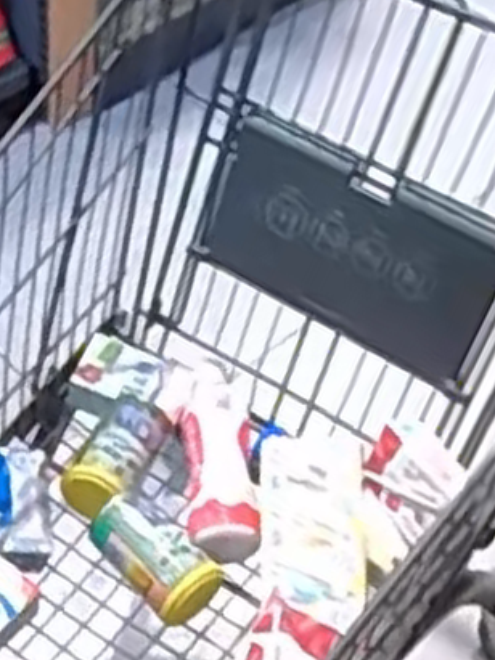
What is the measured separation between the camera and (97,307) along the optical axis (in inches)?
47.52

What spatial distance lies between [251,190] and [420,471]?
0.949 feet

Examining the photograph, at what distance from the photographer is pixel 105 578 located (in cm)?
106.3

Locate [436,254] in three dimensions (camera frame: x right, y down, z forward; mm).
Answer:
(155, -62, 1023)

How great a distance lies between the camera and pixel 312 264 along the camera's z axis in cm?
110.4

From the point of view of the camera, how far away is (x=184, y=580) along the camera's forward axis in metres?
1.044

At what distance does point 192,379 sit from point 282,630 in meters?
0.274

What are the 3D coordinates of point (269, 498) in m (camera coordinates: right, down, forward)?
(0.019, 0.149, 1.080)

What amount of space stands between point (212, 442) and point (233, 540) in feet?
0.339

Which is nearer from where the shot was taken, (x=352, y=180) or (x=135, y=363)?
(x=352, y=180)

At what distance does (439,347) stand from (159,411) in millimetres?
266

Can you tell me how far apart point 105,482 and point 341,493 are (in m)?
0.208

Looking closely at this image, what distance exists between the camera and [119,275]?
123.5cm

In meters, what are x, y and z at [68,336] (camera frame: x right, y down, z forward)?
(-0.174, 0.006, 1.178)

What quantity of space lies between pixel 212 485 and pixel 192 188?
0.900 feet

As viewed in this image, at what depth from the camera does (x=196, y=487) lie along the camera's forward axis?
3.556 feet

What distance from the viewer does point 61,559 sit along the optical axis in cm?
107.0

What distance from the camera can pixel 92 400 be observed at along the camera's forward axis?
116.2 cm

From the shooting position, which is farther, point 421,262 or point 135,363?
point 135,363

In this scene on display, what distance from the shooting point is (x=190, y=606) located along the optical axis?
3.419 ft
